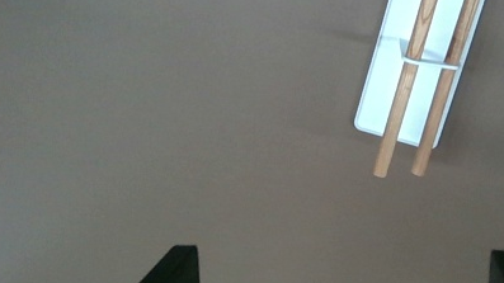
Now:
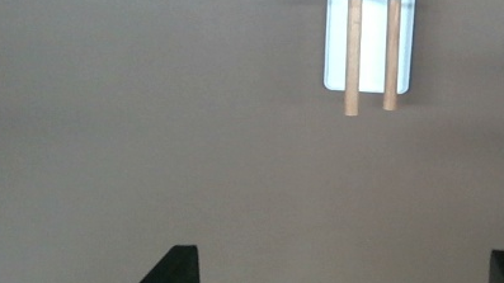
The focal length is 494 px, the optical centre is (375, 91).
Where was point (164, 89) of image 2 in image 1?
[192, 90]
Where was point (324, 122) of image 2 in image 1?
[344, 158]
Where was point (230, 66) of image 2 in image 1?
[263, 83]
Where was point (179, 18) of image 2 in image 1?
[223, 24]
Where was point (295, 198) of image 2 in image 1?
[298, 224]
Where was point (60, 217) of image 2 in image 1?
[62, 189]
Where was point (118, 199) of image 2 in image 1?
[123, 186]
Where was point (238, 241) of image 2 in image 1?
[232, 252]
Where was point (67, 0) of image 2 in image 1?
out of view
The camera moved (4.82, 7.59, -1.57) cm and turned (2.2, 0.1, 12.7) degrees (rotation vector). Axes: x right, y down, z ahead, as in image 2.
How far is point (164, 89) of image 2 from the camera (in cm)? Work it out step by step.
In image 1: (192, 90)
Lens distortion: small
Corrected for the turn = (192, 90) rotated by (-2.2, -0.1, -12.7) degrees = (197, 149)
Disparity in y = 149 - 89 = 60 px
Pixels from centre = 149 - 91 = 58 px
Depth = (focal length × move down - pixels from centre × move ahead) / disparity = (494 × 7.59 - 58 × (-1.57)) / 60 = (3749.46 - (-91.06)) / 60 = 3840.52 / 60 = 64.0 cm
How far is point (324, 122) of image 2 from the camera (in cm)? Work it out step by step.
In image 1: (344, 158)
Lens distortion: small
Corrected for the turn = (344, 158) rotated by (-2.2, -0.1, -12.7) degrees = (361, 183)
Disparity in y = 183 - 122 = 61 px
Pixels from centre = 183 - 91 = 92 px
Depth = (focal length × move down - pixels from centre × move ahead) / disparity = (494 × 7.59 - 92 × (-1.57)) / 61 = (3749.46 - (-144.44)) / 61 = 3893.9 / 61 = 63.8 cm
